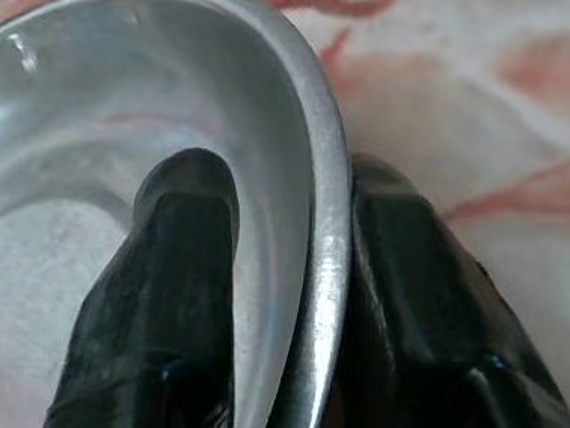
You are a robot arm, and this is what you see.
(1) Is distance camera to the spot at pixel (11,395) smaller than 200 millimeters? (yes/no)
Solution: Yes
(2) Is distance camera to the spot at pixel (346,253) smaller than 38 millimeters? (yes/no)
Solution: No
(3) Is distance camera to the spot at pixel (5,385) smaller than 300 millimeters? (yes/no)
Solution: Yes
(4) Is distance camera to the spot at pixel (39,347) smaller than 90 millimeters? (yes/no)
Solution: No
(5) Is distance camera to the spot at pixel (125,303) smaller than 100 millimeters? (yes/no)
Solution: Yes
